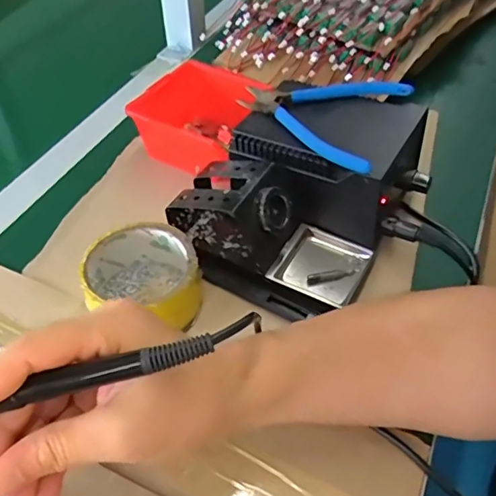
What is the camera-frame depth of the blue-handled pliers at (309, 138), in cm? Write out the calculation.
Edge pixels: (246, 88), (413, 87)
Physical size across the line of sight: about 14.1 cm
Size in the image = sqrt((413 - 246)^2 + (88 - 87)^2) = 167 px
Focal length: about 510 px
Distance from the camera = focal length * physical size / size in the image = 510 * 14.1 / 167 = 43.1 cm
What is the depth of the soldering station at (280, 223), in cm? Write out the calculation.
Edge pixels: (366, 97), (260, 307)
Physical size across the line of sight: about 20.1 cm
Size in the image = sqrt((366 - 260)^2 + (307 - 97)^2) = 235 px
Distance from the camera = focal length * physical size / size in the image = 510 * 20.1 / 235 = 43.6 cm
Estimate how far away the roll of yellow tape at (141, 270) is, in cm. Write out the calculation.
Edge pixels: (79, 274), (201, 274)
Physical size across the line of sight: about 9.5 cm
Size in the image = 201 - 79 = 122 px
Distance from the camera = focal length * physical size / size in the image = 510 * 9.5 / 122 = 39.7 cm
